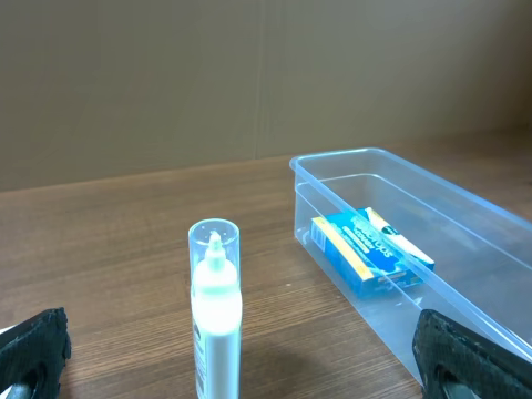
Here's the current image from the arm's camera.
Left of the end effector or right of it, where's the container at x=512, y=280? Right
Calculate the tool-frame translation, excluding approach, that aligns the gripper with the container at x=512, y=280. Right by 24 centimeters, then down by 13 centimeters
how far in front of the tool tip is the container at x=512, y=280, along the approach 18 centimeters
